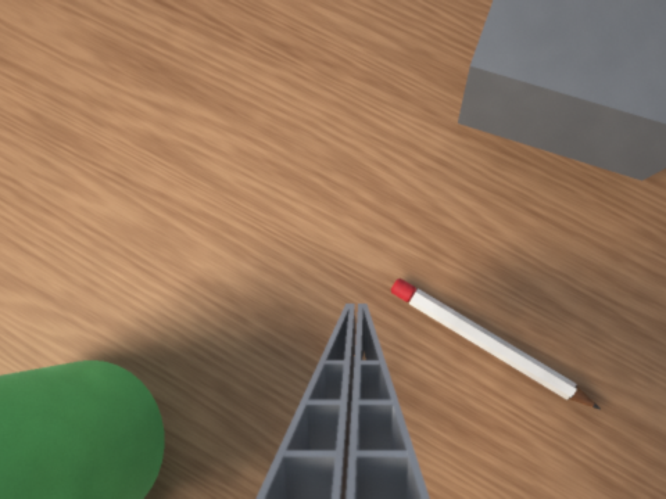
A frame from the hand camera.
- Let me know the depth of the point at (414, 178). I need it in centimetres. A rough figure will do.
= 20
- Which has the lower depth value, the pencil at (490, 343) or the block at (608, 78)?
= block
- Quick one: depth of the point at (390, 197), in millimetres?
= 202
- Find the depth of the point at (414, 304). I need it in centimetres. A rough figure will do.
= 19
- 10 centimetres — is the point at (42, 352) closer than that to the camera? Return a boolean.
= false
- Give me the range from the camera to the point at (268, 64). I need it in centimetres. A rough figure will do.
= 22
